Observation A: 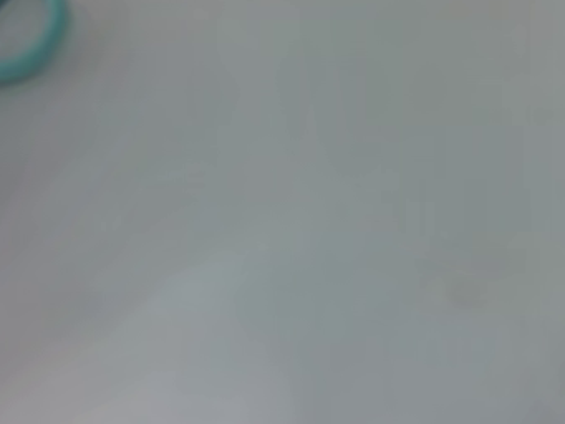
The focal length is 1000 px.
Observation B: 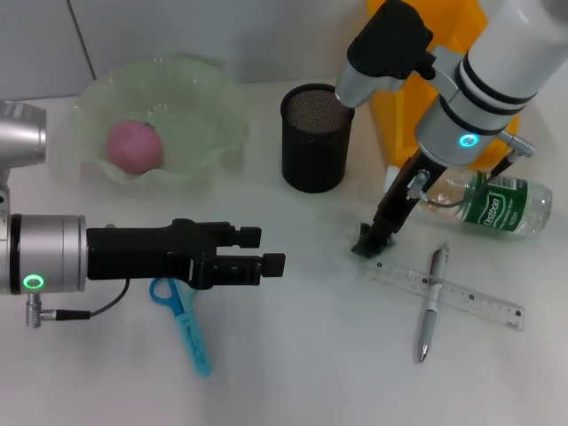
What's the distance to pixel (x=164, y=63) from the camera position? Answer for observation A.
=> About 10.4 inches.
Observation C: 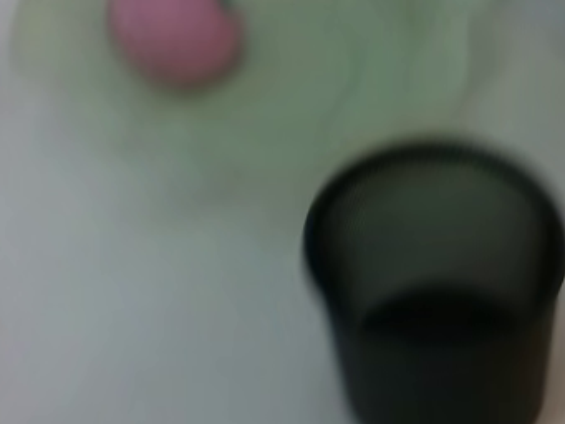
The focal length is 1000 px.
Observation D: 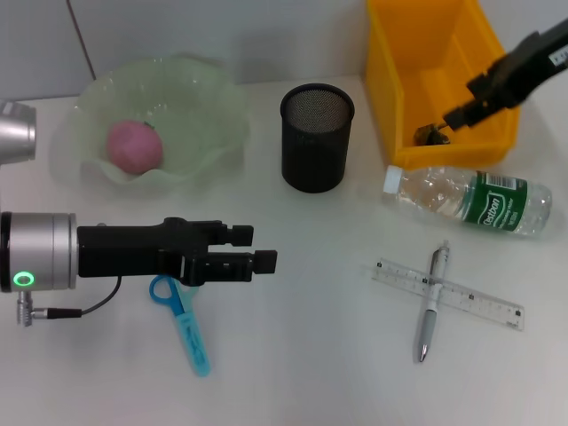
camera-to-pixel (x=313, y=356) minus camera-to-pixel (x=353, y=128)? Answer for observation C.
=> About -2.5 inches.
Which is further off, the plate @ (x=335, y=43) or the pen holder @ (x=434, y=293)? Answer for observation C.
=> The plate.
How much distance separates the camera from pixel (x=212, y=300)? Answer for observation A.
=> About 9.6 inches.
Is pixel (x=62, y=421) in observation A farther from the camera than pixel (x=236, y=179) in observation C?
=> No.
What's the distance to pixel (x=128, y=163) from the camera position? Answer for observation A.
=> About 10.2 inches.
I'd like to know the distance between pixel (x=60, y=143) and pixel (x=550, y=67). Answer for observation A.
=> About 5.0 inches.
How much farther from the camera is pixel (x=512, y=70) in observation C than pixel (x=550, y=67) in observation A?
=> 9.0 inches.
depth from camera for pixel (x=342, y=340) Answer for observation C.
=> About 12.6 inches.
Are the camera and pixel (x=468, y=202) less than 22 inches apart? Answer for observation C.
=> Yes.
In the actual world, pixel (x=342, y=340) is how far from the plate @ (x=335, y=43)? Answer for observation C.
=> About 8.5 inches.
